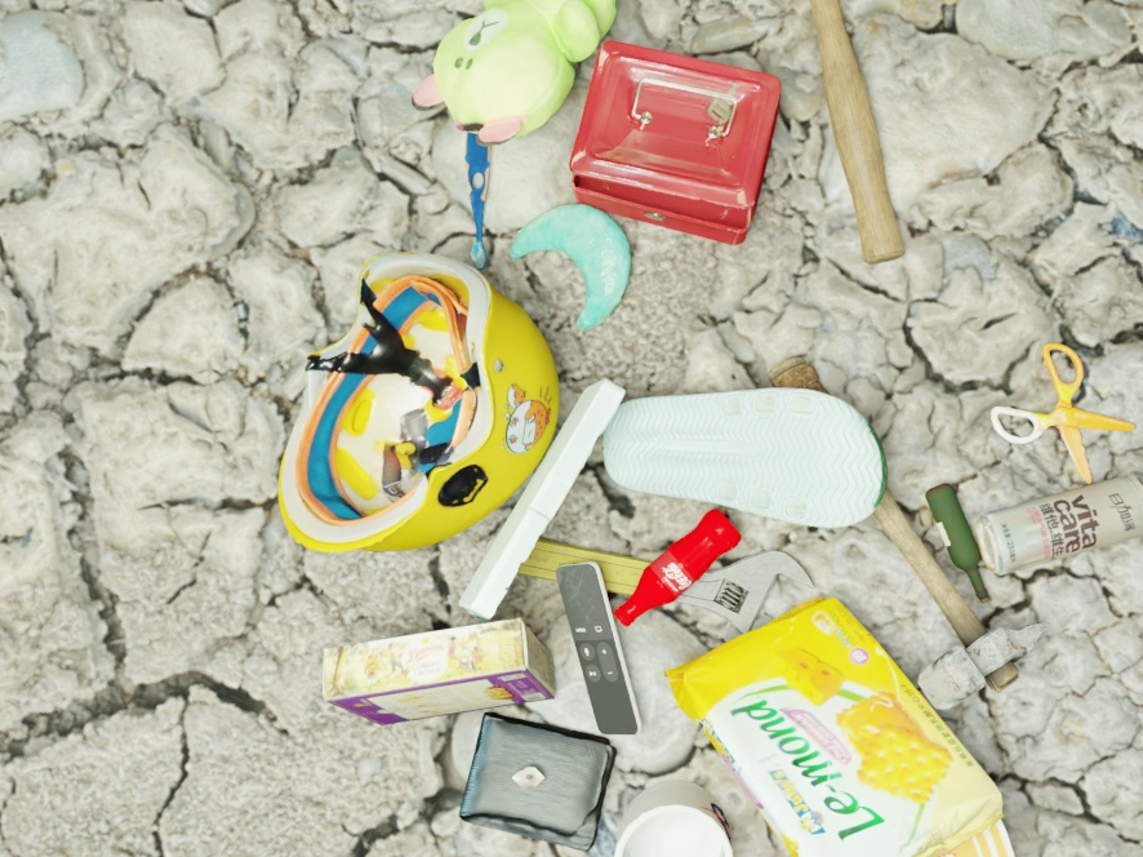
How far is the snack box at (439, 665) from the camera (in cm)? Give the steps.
Edge pixels: (323, 691), (550, 656)
Real size ≈ 17.7 cm
Size in pixels = √((550 - 323)² + (691 - 656)²) = 230 px
Focal length ≈ 1180 px
Distance from the camera = focal length · real size / size in pixels = 1180 · 17.7 / 230 = 90.8 cm
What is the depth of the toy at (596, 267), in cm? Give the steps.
Edge pixels: (530, 221), (615, 309)
Real size ≈ 10.3 cm
Size in pixels = √((615 - 530)² + (309 - 221)²) = 122 px
Distance from the camera = focal length · real size / size in pixels = 1180 · 10.3 / 122 = 99.6 cm
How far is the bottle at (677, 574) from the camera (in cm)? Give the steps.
Edge pixels: (618, 621), (729, 520)
Real size ≈ 12.2 cm
Size in pixels = √((729 - 618)² + (621 - 520)²) = 150 px
Distance from the camera = focal length · real size / size in pixels = 1180 · 12.2 / 150 = 96.0 cm
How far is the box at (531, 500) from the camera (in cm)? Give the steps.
Edge pixels: (612, 382), (470, 615)
Real size ≈ 21.1 cm
Size in pixels = √((612 - 470)² + (615 - 382)²) = 273 px
Distance from the camera = focal length · real size / size in pixels = 1180 · 21.1 / 273 = 91.2 cm
